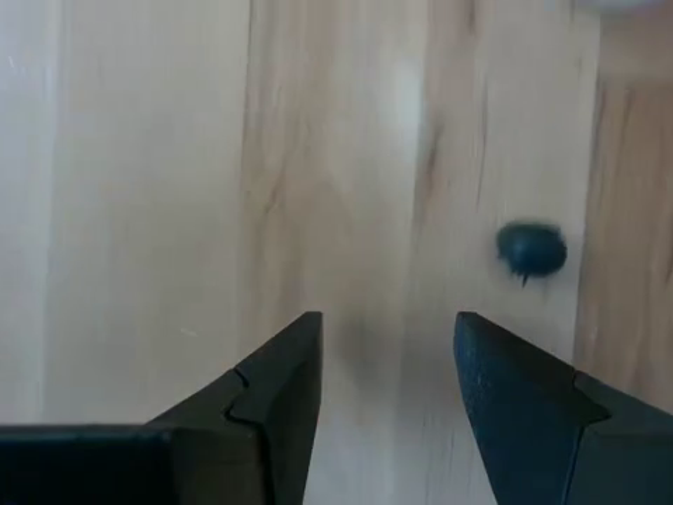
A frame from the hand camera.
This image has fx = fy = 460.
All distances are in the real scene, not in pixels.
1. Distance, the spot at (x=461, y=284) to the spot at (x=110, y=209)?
My estimate is 90mm.
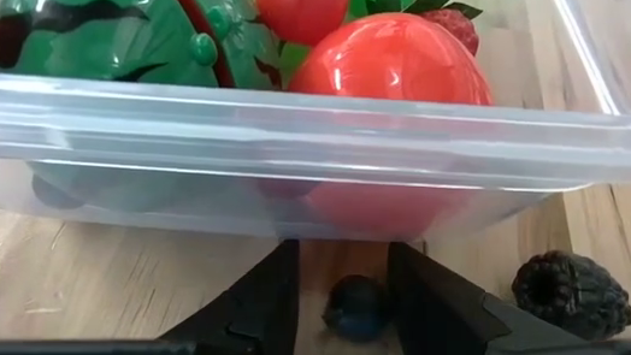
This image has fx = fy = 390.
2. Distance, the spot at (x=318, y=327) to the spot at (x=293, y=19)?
My estimate is 74mm.
